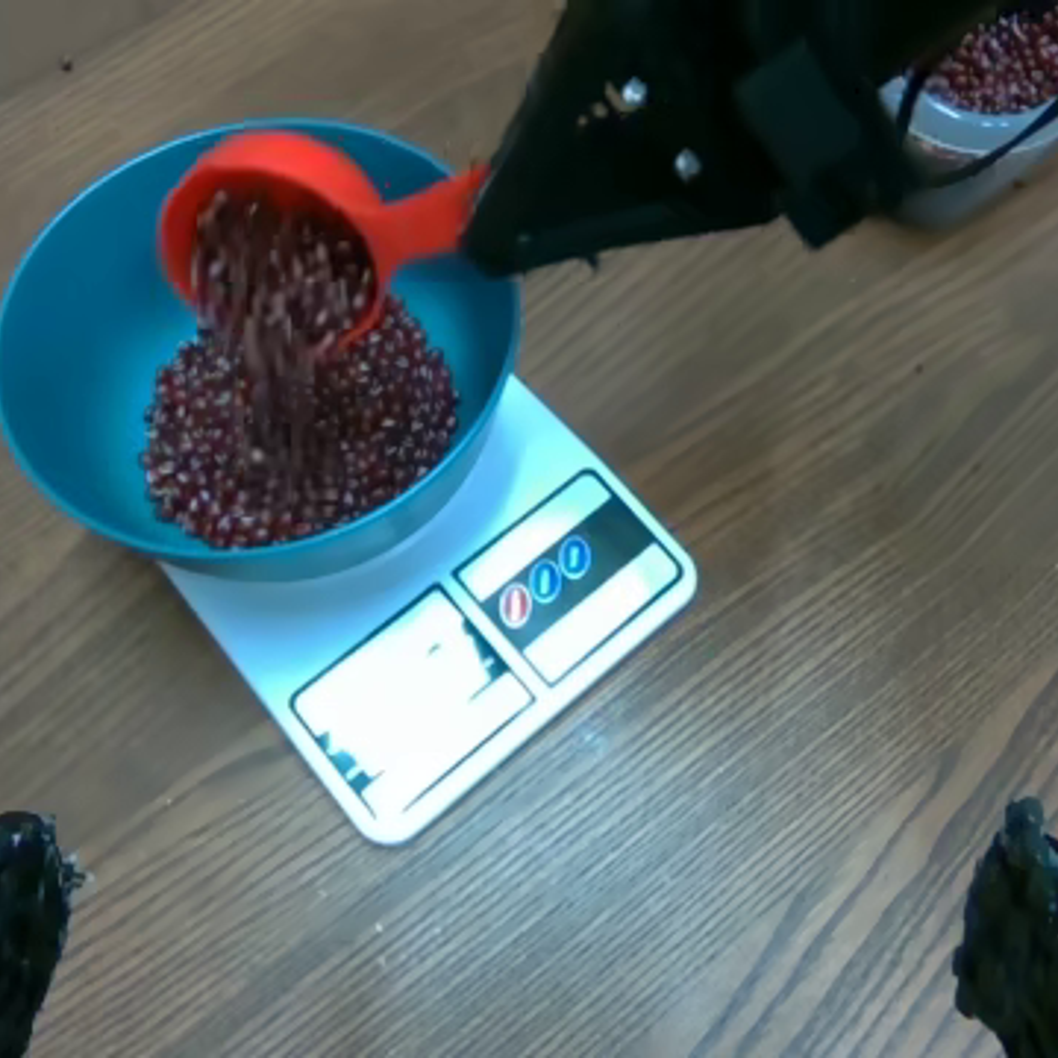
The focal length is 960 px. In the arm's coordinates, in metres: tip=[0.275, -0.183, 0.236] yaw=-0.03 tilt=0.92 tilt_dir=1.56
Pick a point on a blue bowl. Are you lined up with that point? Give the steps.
Blue bowl: at (69, 324)
Where the gripper would land if lowered vertically: (536, 966)
Gap right in the image: about -0.161 m
Gap up in the image: about 0.195 m
Image right, in the arm's axes = (cos(yaw), sin(yaw)) = (cos(-0.03), sin(-0.03)) = (1.000, -0.030)
Image up, in the arm's axes = (-sin(yaw), cos(yaw)) = (0.030, 1.000)
Move = gap right * image right + gap up * image up = -0.161 * (1.000, -0.030) + 0.195 * (0.030, 1.000) = (-0.155, 0.200) m
New position = tip + move = (0.275, -0.183) + (-0.155, 0.200) = (0.120, 0.017) m
Length of the move = sqrt((-0.155)^2 + 0.200^2) = 0.253 m
Lined up (within 0.02 m)? 0.253 >= 0.02, so no
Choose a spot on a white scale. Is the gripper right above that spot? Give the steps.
White scale: at (465, 662)
Where the gripper would land if lowered vertically: (536, 966)
Gap right in the image: about -0.026 m
Gap up in the image: about 0.097 m
Image right, in the arm's axes = (cos(yaw), sin(yaw)) = (cos(-0.03), sin(-0.03)) = (1.000, -0.030)
Image up, in the arm's axes = (-sin(yaw), cos(yaw)) = (0.030, 1.000)
Move = gap right * image right + gap up * image up = -0.026 * (1.000, -0.030) + 0.097 * (0.030, 1.000) = (-0.023, 0.098) m
New position = tip + move = (0.275, -0.183) + (-0.023, 0.098) = (0.252, -0.085) m
Length of the move = sqrt((-0.023)^2 + 0.098^2) = 0.101 m
Lined up (within 0.02 m)? 0.101 >= 0.02, so no
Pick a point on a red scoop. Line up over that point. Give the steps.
Red scoop: at (277, 239)
Where the gripper would land if lowered vertically: (536, 966)
Gap right in the image: about -0.072 m
Gap up in the image: about 0.178 m
Image right, in the arm's axes = (cos(yaw), sin(yaw)) = (cos(-0.03), sin(-0.03)) = (1.000, -0.030)
Image up, in the arm's axes = (-sin(yaw), cos(yaw)) = (0.030, 1.000)
Move = gap right * image right + gap up * image up = -0.072 * (1.000, -0.030) + 0.178 * (0.030, 1.000) = (-0.067, 0.180) m
New position = tip + move = (0.275, -0.183) + (-0.067, 0.180) = (0.208, -0.003) m
Length of the move = sqrt((-0.067)^2 + 0.180^2) = 0.192 m
Lined up to begin with (within 0.02 m)? 0.192 >= 0.02, so no
